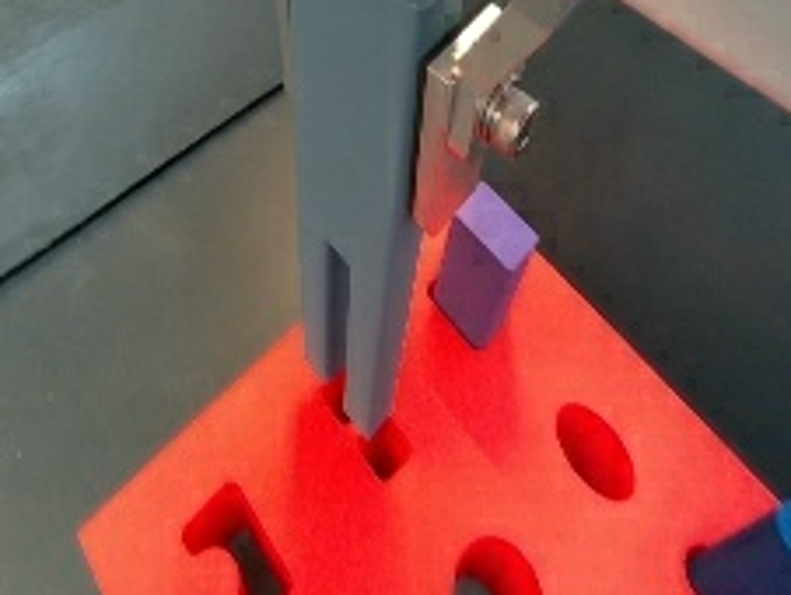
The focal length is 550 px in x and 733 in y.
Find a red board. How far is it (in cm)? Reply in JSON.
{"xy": [547, 467], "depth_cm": 23.5}
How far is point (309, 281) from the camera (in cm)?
19.2
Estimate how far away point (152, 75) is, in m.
0.36
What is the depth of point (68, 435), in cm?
27.9
